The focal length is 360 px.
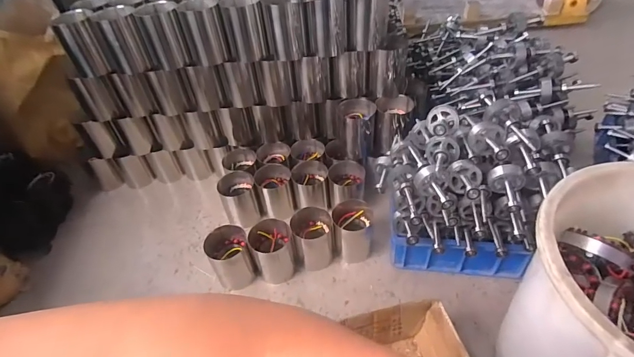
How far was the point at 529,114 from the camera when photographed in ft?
3.466

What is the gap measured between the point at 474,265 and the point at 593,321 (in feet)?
1.925

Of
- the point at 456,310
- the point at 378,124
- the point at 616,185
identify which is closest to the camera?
the point at 616,185

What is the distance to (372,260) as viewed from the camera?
109.4cm

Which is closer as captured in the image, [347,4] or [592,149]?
[347,4]

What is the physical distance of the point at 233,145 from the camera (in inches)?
51.87

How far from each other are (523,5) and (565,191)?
194.5 cm

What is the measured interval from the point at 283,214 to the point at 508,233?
68.6 centimetres

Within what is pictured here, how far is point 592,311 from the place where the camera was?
0.467 m

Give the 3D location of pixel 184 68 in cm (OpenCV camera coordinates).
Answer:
(-41.1, -34.1, 111.1)

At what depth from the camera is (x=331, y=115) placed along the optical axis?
125.0cm

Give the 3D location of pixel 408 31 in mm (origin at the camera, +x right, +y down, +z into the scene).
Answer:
(537, -864, 2096)

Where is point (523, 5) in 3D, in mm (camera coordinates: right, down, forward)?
(1195, -996, 2062)

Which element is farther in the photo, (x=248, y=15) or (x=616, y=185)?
(x=248, y=15)

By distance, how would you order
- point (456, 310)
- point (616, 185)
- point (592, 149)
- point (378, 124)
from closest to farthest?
1. point (616, 185)
2. point (456, 310)
3. point (378, 124)
4. point (592, 149)

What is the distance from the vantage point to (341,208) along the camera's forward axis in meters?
1.040

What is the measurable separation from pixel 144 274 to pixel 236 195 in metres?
0.373

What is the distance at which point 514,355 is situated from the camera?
0.735m

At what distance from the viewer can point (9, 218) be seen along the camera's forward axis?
114.5cm

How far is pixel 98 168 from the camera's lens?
1327 millimetres

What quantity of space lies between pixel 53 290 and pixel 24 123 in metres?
0.688

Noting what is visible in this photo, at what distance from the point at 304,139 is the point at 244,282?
1.765ft

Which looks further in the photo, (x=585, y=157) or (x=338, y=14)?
(x=585, y=157)
